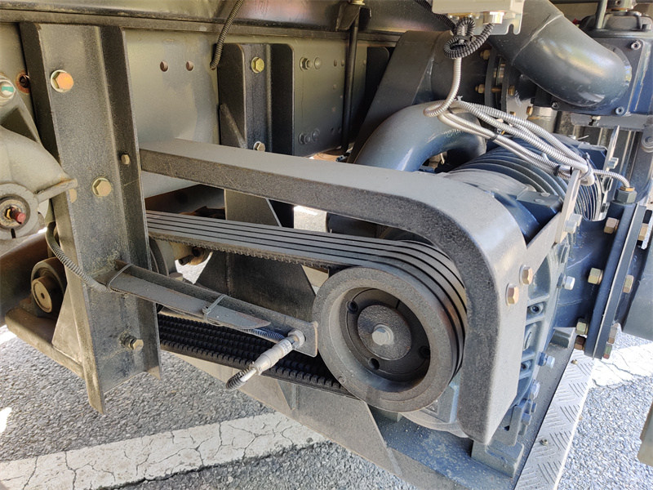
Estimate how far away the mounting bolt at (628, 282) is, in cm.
75.8
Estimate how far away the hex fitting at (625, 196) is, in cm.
82.5
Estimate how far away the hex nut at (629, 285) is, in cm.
75.8
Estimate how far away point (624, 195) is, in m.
0.812
